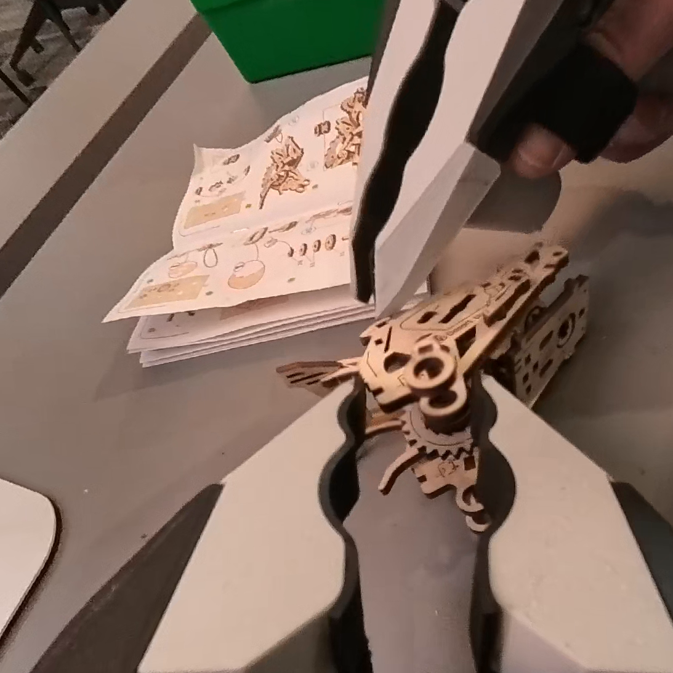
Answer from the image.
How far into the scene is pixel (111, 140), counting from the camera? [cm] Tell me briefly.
Approximately 48.7 centimetres.
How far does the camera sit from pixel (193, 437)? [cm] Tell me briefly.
About 24.9 centimetres.
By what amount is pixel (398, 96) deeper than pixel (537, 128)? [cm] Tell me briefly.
Roughly 2.9 centimetres.
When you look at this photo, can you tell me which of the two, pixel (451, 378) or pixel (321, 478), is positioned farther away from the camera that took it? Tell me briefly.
The more distant is pixel (451, 378).
